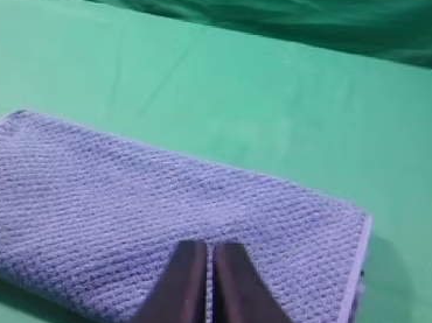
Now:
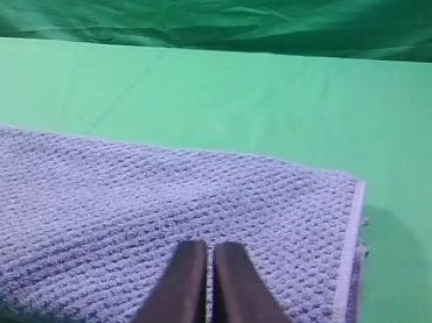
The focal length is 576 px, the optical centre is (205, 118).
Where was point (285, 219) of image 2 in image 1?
[300, 252]
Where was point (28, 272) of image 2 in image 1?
[91, 278]
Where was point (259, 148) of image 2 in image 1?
[284, 158]
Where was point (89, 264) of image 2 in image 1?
[139, 276]
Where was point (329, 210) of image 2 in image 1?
[338, 249]
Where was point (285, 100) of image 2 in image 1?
[312, 104]
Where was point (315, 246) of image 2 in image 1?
[323, 285]
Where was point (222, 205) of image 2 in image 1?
[250, 232]
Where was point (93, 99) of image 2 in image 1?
[137, 83]
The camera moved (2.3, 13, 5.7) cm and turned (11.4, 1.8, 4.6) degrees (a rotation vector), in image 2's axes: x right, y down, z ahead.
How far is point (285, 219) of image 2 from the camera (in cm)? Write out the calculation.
In image 1: (300, 252)
Lens distortion: small
With the camera's turn undone = (300, 252) rotated by (-11.4, -1.8, -4.6) degrees = (303, 371)
Disparity in y = 371 - 219 = 152 px
Pixels from centre = 371 - 118 = 253 px
Depth = (focal length * move down - pixels from centre * move ahead) / disparity = (576 * 13 - 253 * 5.7) / 152 = (7488 - 1442.1) / 152 = 6045.9 / 152 = 39.8 cm
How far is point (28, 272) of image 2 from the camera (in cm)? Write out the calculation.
In image 1: (91, 278)
Lens distortion: small
With the camera's turn undone = (91, 278) rotated by (-11.4, -1.8, -4.6) degrees = (81, 423)
Disparity in y = 423 - 272 = 151 px
Pixels from centre = 423 - 118 = 305 px
Depth = (focal length * move down - pixels from centre * move ahead) / disparity = (576 * 13 - 305 * 5.7) / 151 = (7488 - 1738.5) / 151 = 5749.5 / 151 = 38.1 cm
